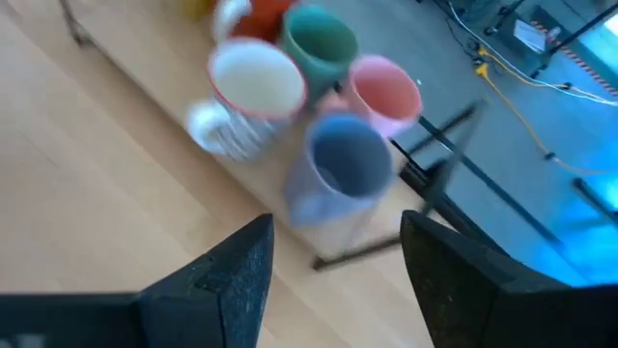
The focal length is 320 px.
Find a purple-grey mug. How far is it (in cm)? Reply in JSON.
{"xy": [342, 172], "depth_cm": 33.7}
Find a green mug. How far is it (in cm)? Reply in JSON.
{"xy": [319, 39], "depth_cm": 37.2}
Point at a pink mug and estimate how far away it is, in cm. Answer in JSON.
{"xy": [380, 93], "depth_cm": 36.7}
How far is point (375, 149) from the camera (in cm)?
30.6
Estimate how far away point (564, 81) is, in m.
2.405
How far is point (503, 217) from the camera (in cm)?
164.0
